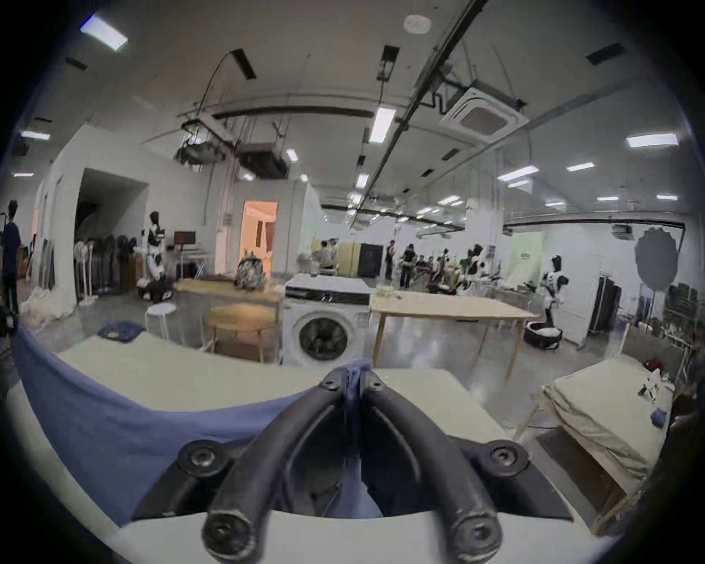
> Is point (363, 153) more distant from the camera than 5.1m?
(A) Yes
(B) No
(A) Yes
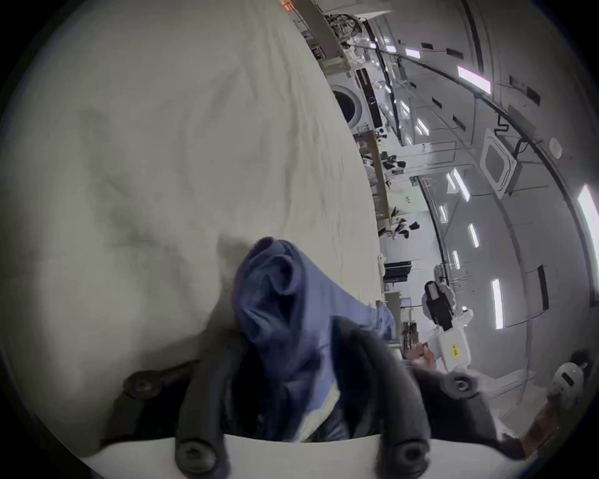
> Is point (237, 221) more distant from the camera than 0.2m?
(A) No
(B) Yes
(A) No
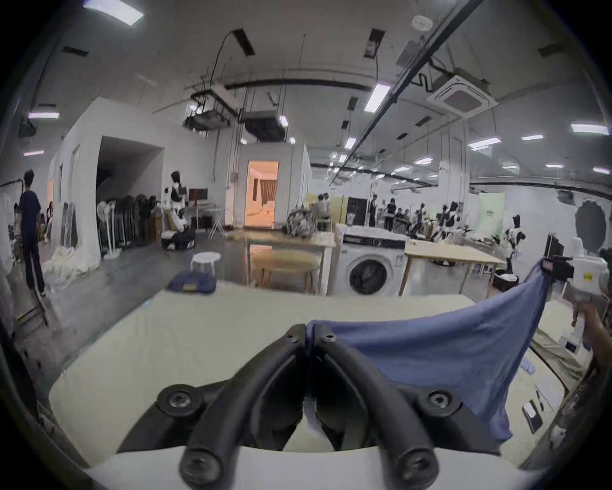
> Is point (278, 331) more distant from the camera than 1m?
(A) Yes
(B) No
(B) No
